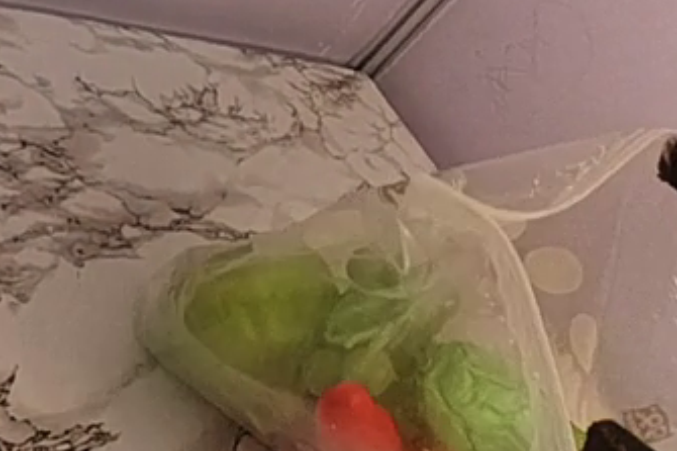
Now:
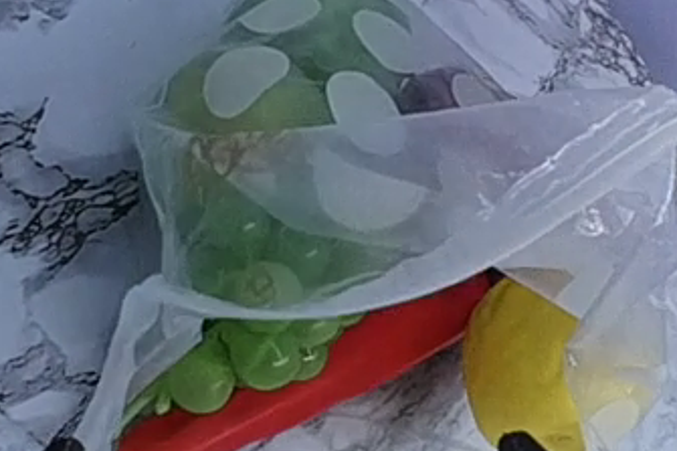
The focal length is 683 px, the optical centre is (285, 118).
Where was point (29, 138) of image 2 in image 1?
[4, 397]
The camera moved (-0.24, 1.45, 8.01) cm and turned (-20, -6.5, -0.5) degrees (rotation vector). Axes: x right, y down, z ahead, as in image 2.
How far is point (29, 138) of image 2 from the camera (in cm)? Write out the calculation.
In image 1: (4, 397)
Lens distortion: too large to triangulate
Depth by eye ≈ 23.2 cm
